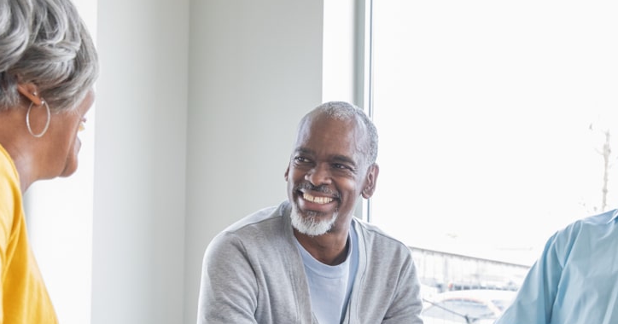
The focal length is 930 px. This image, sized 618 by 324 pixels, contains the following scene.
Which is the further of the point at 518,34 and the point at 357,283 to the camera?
the point at 518,34

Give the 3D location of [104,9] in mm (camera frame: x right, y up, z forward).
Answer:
(-796, 594, 3667)

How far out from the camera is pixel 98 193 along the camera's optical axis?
3588mm

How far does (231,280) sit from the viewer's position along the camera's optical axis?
236 centimetres

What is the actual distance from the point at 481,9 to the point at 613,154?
2.61 ft

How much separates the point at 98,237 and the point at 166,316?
0.53 meters

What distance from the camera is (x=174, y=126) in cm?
399

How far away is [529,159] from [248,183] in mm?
1133

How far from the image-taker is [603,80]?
3.35 meters

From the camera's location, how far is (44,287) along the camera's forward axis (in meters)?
1.54

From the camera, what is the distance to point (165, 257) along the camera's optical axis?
3.92 m

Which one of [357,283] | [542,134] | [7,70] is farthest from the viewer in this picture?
[542,134]

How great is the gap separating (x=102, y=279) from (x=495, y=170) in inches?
61.9

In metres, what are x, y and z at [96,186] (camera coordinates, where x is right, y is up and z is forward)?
(-0.81, -0.09, 3.58)

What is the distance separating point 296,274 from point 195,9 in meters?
1.92

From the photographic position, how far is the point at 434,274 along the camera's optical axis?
3648mm

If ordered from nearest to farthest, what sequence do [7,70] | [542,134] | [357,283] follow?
[7,70] < [357,283] < [542,134]

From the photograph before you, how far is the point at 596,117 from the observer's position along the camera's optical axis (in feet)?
11.0

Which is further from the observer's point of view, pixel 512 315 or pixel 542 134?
pixel 542 134

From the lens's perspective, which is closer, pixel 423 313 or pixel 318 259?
pixel 318 259

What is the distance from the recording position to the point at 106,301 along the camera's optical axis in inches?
142

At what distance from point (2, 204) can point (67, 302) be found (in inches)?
92.6

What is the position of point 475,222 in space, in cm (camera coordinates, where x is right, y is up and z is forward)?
(65, -24, 360)
